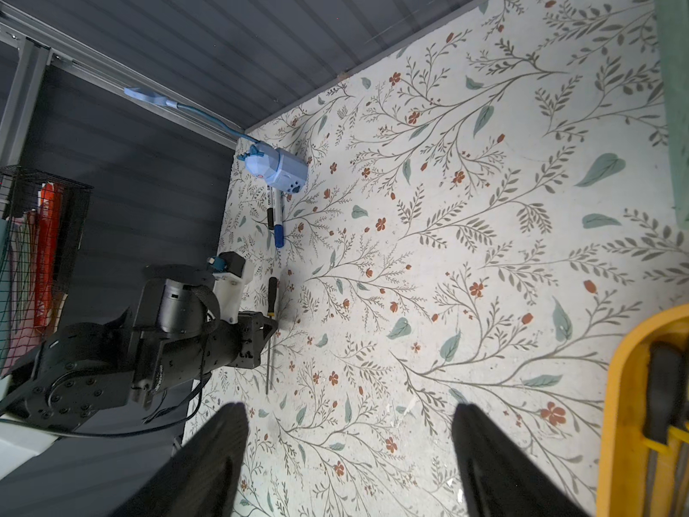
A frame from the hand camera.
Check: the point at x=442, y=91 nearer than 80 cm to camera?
Yes

